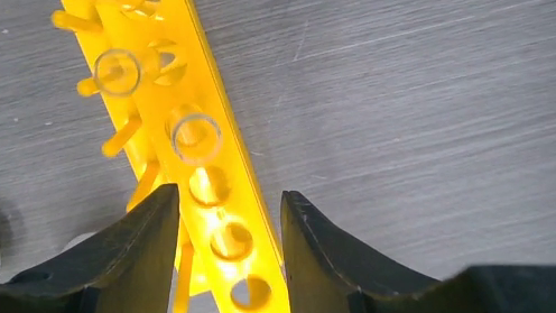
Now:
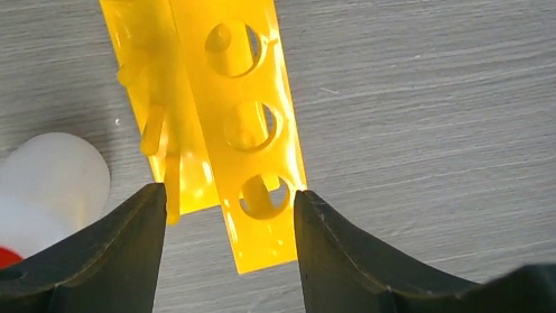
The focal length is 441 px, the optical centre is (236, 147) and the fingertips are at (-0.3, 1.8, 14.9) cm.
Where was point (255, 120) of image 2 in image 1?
[237, 239]
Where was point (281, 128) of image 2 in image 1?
[259, 240]
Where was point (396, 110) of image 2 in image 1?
[382, 187]
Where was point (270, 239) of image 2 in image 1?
out of view
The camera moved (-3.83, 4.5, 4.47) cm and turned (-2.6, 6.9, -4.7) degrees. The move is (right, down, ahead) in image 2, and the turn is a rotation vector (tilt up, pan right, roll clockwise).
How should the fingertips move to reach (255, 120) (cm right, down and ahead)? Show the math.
Same point in image 1: (237, 239)
Lens distortion: small
Without the rotation = (237, 239) rotated by (2.6, -6.9, 4.7) degrees = (177, 217)
Parallax in y = 217 - 120 = 97 px
Pixels from centre = 217 - 147 = 70 px
Depth = (focal length · move down - pixels from centre · move ahead) / parallax = (441 · 4.5 - 70 · 4.47) / 97 = (1984.5 - 312.9) / 97 = 1671.6 / 97 = 17.2 cm
Right of the camera = (x - centre x) · depth / focal length = (255 - 236) · 17.2 / 441 = 0.7 cm
Down from the camera = (y - centre y) · depth / focal length = (120 - 147) · 17.2 / 441 = -1.1 cm
From the fingertips = (right, down, depth) - fingertips = (0.7, -1.1, 17.2) - (-0.3, 1.8, 14.9) = (1.0, -2.9, 2.3) cm
Between the fingers? no
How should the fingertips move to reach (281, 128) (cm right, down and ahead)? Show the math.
Same point in image 1: (259, 240)
Lens distortion: small
Without the rotation = (259, 240) rotated by (2.6, -6.9, 4.7) degrees = (199, 219)
Parallax in y = 219 - 128 = 91 px
Pixels from centre = 219 - 147 = 72 px
Depth = (focal length · move down - pixels from centre · move ahead) / parallax = (441 · 4.5 - 72 · 4.47) / 91 = (1984.5 - 321.84) / 91 = 1662.66 / 91 = 18.3 cm
Right of the camera = (x - centre x) · depth / focal length = (281 - 236) · 18.3 / 441 = 1.9 cm
Down from the camera = (y - centre y) · depth / focal length = (128 - 147) · 18.3 / 441 = -0.8 cm
From the fingertips = (right, down, depth) - fingertips = (1.9, -0.8, 18.3) - (-0.3, 1.8, 14.9) = (2.2, -2.6, 3.4) cm
Between the fingers? no
